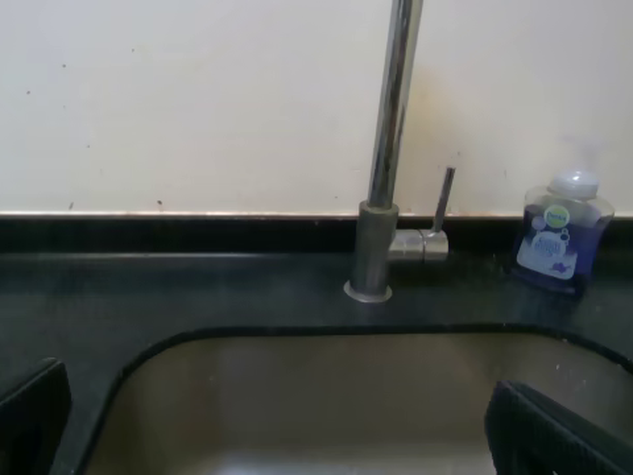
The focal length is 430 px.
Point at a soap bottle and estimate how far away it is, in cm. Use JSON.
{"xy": [567, 215], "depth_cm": 42.7}
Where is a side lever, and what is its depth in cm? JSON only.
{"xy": [418, 246], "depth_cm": 42.1}
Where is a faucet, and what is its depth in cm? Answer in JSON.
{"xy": [387, 244], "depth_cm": 40.6}
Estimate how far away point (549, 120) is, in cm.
46.9
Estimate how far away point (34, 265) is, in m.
0.472
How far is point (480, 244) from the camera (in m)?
0.512
